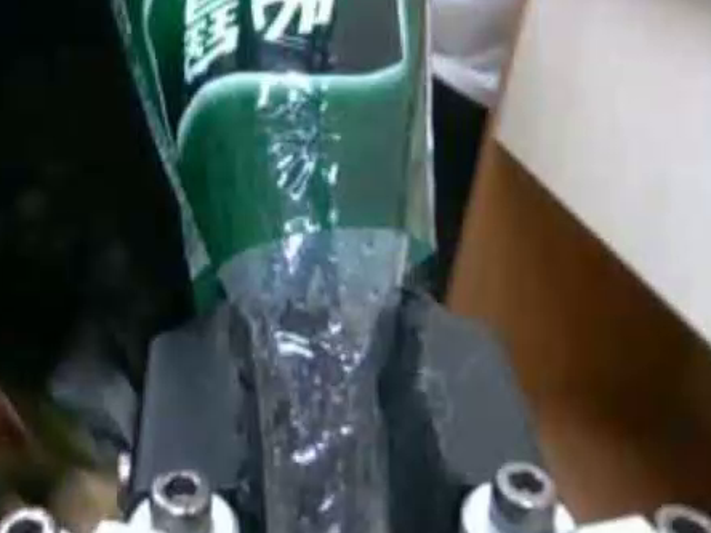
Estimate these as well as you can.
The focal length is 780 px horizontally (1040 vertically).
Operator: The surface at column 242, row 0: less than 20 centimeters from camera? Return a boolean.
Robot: true
